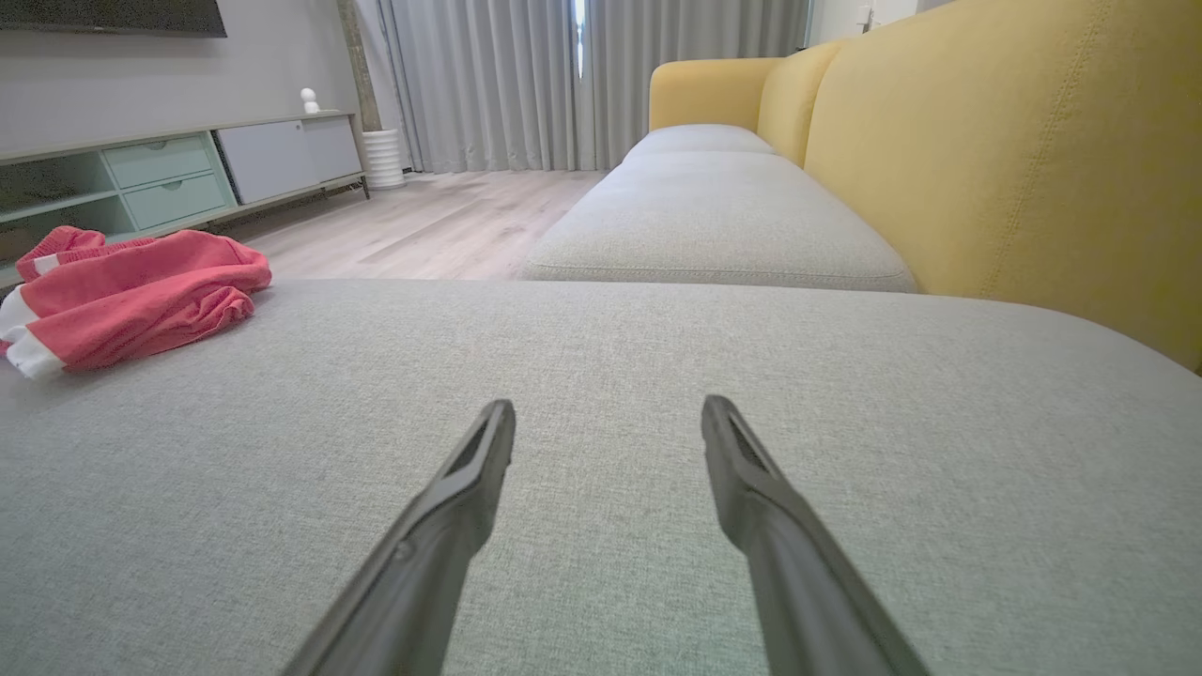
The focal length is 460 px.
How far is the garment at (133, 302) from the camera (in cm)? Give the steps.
Physical span ~ 9.4 cm
Endpoints: (125, 241), (142, 358)
Span in the image = sqrt((142 - 125)**2 + (358 - 241)**2) = 118 px
Distance from the camera = focal length * physical span / span in the image = 460 * 9.4 / 118 = 36.6 cm
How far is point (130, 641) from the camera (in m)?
0.172
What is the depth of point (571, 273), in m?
0.652
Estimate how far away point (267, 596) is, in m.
0.184
